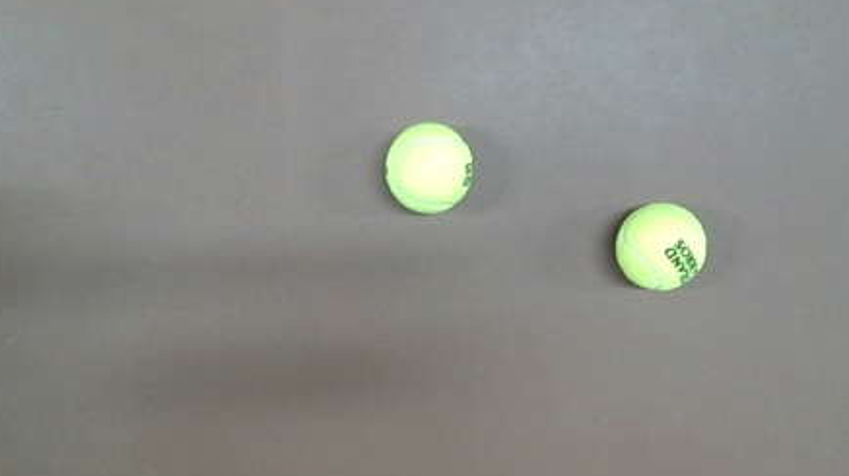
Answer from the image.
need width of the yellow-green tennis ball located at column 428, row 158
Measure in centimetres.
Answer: about 6.5 centimeters
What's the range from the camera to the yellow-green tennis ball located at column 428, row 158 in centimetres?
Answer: about 55.7 centimeters
